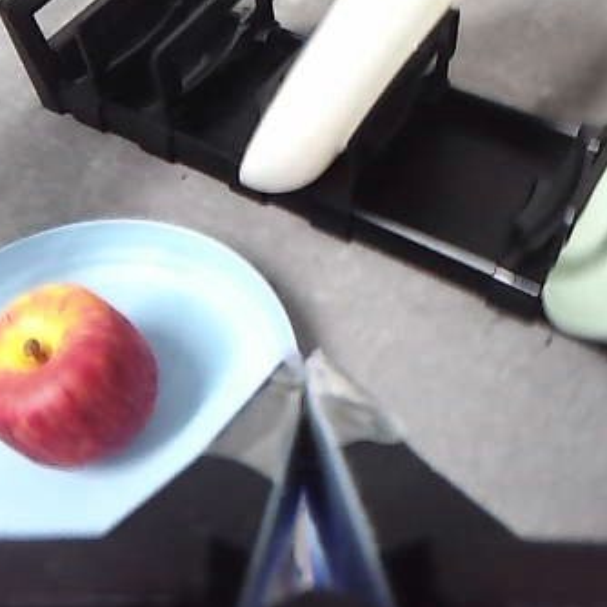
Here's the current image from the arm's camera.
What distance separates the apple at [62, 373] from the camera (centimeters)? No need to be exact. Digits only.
31

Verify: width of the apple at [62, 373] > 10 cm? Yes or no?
no

